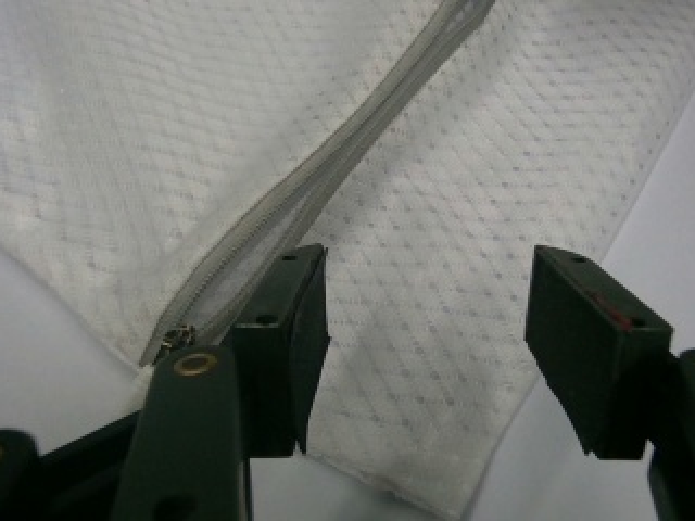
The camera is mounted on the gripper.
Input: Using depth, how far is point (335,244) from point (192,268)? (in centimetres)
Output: 4.2 centimetres
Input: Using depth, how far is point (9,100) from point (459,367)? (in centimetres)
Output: 16.8 centimetres
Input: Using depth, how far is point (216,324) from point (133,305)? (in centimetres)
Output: 2.6 centimetres
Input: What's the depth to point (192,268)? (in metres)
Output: 0.139 metres
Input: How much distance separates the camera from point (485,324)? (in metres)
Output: 0.129 metres
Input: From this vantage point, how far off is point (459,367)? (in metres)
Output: 0.124 metres
